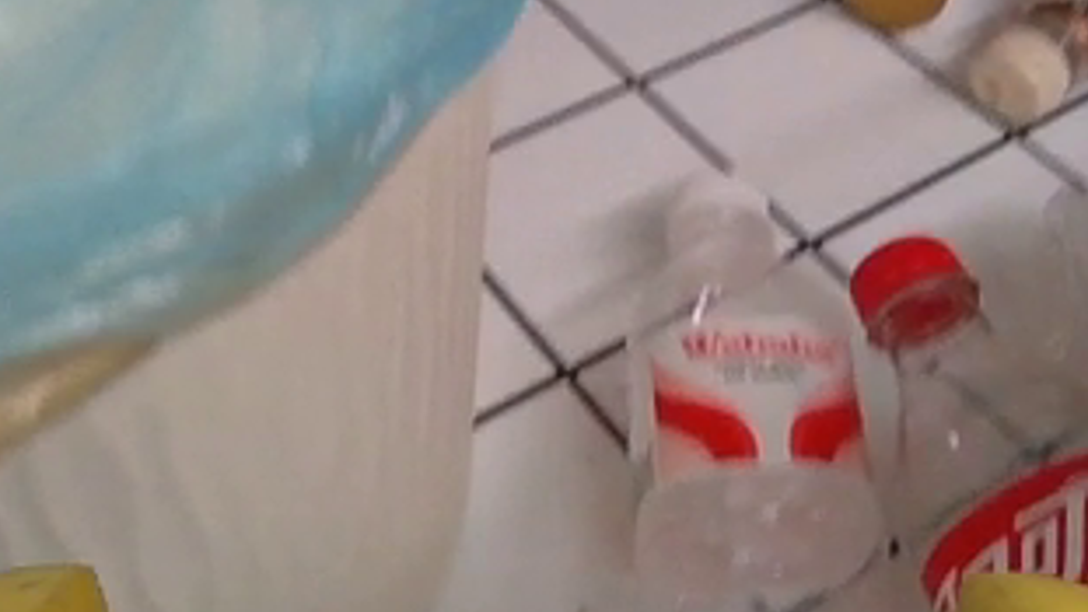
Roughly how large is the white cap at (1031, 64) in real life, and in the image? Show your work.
Real size ≈ 3.2 cm
Endpoints: (989, 106), (1054, 42)
Size in the image = √((1054 - 989)² + (106 - 42)²) = 91 px
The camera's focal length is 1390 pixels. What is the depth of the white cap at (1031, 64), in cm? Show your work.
Distance = focal length · real size / size in the image = 1390 · 3.2 / 91 = 48.9 cm
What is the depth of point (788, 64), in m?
0.54
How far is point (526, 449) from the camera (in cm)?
41.2
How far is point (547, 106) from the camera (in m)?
0.52
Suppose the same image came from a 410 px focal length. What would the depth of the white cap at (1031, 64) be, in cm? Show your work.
Distance = focal length · real size / size in the image = 410 · 3.2 / 91 = 14.4 cm
